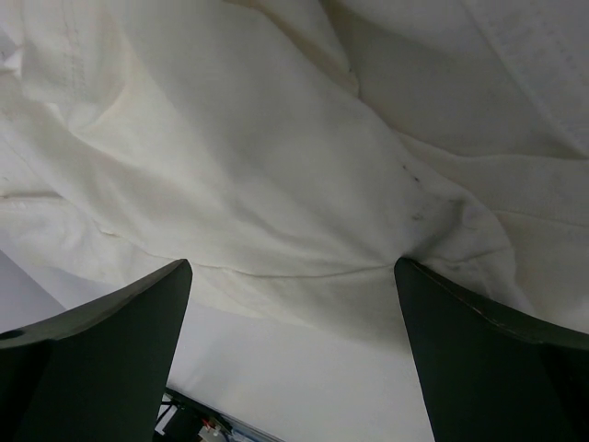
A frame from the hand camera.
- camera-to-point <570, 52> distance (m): 0.084
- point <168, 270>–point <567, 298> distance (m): 0.143
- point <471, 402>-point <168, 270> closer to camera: point <471, 402>
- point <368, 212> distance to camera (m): 0.135
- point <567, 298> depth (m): 0.127
